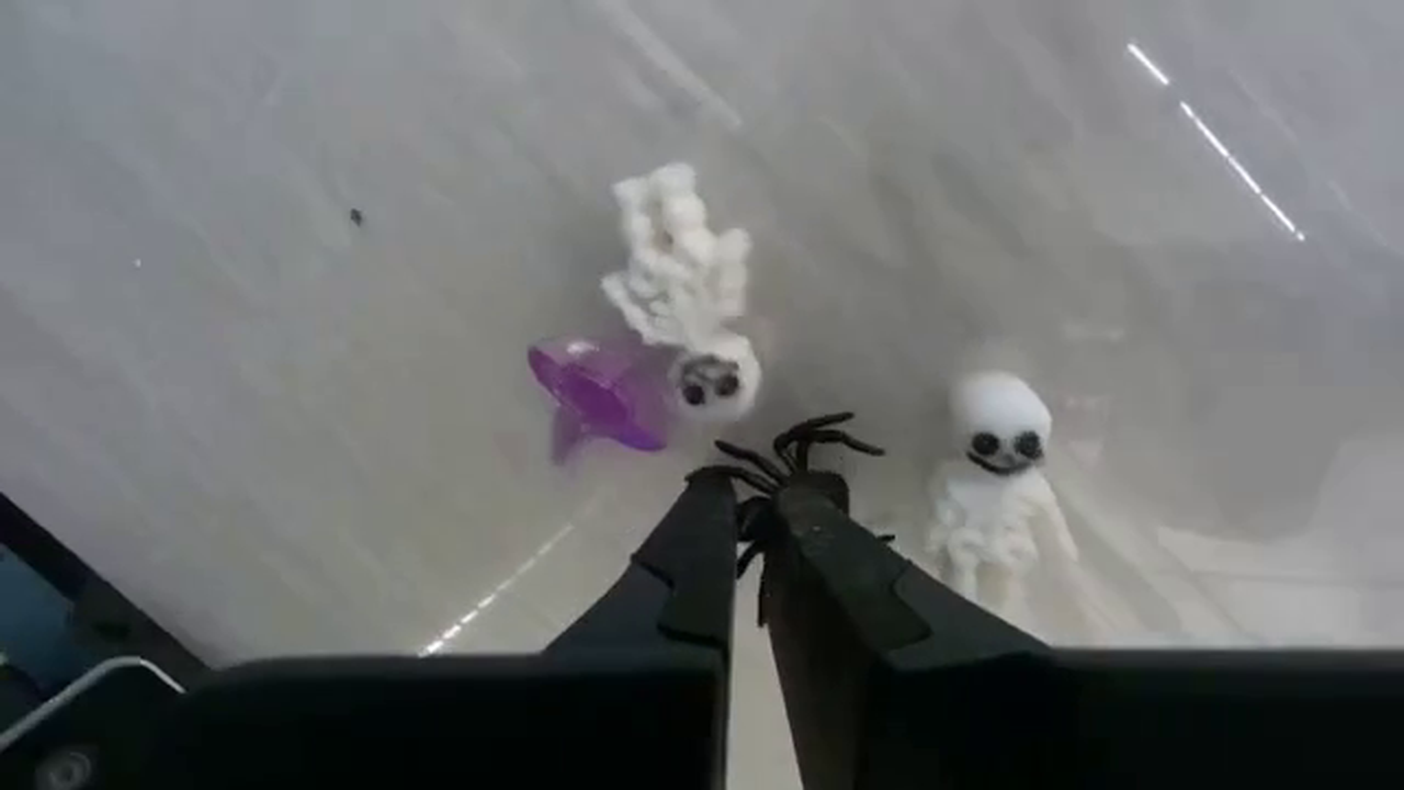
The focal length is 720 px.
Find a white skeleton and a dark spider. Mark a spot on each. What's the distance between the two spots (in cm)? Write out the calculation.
White skeleton: at (674, 292), depth ≈ 9.4 cm
Dark spider: at (768, 479), depth ≈ 10.3 cm
Gap in the image plane ≈ 2.9 cm
Depth gap = 10.3 - 9.4 = 0.9 cm
Straight-line distance = √(gap in the image plane² + depth gap²) = √(2.9² + 0.9²) = 3.0 cm
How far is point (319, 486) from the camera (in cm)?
13.0
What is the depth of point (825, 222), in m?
0.093
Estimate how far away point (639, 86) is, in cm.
9.3
